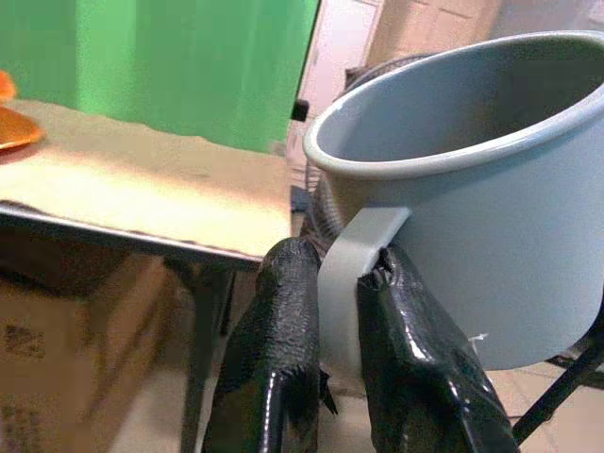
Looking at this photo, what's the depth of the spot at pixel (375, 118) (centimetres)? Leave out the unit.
15.9
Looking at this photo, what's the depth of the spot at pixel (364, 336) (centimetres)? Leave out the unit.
7.2
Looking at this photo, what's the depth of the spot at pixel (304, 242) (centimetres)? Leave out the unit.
9.1
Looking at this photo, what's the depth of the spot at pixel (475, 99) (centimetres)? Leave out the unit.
14.9
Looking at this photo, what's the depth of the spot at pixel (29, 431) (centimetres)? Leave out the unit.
59.7
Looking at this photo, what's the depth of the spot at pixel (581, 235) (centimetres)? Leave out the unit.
9.5
